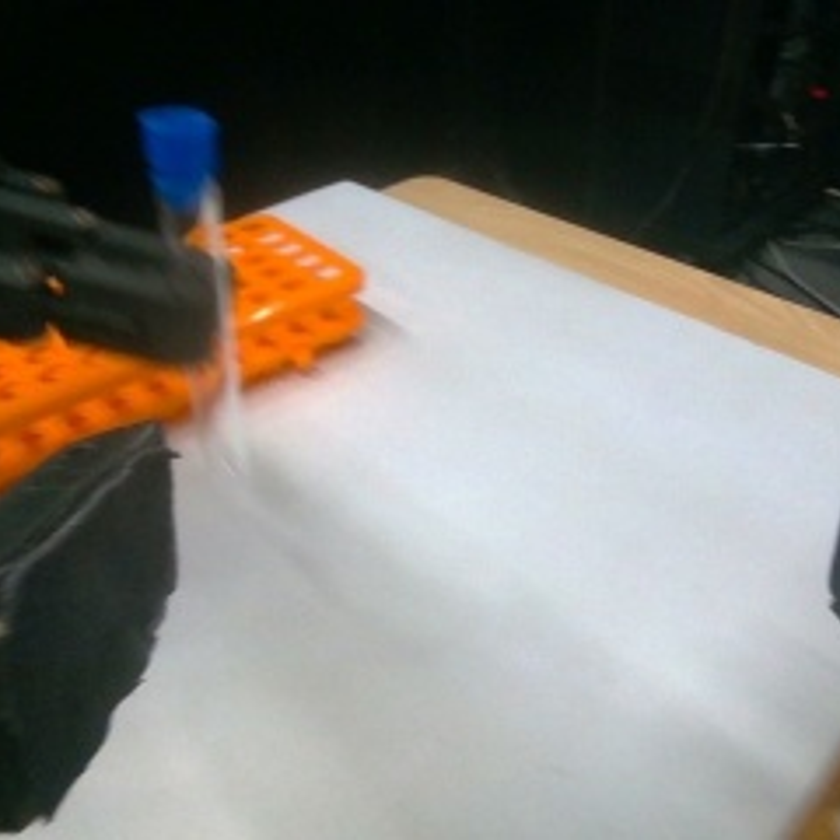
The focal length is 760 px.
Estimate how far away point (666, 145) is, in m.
1.513
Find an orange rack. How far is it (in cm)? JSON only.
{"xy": [57, 390], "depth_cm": 36.2}
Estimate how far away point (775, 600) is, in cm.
30.5
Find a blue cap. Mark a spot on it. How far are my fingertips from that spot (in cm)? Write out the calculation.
Where the fingertips would meet: pixel (485, 463), depth: about 11.2 cm
Blue cap: pixel (176, 131), depth: about 18.2 cm
Ahead = object depth - fingertip depth = 18.2 - 11.2 = 7.0 cm
Right of the fingertips: about -6.9 cm
Down from the fingertips: about -7.6 cm
Total distance = sqrt(ahead^2 + right^2 + down^2) = sqrt(7.0^2 + (-6.9)^2 + (-7.6)^2) = 12.4 cm
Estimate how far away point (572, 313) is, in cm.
48.8
